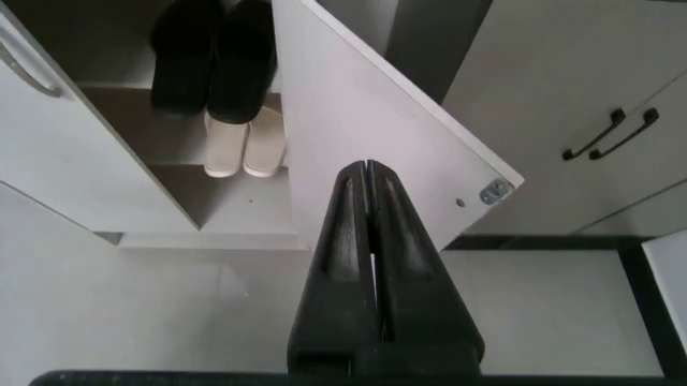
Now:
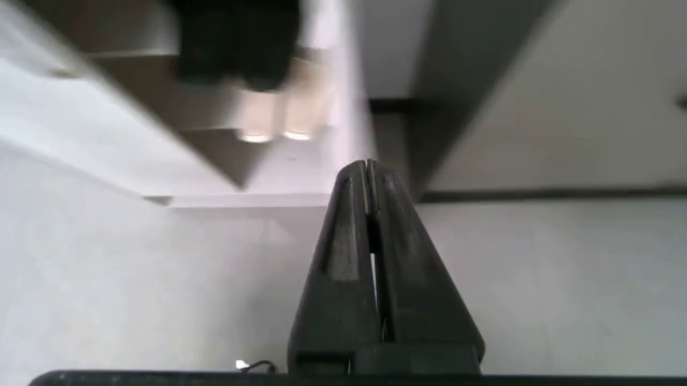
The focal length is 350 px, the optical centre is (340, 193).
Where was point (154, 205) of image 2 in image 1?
[105, 243]
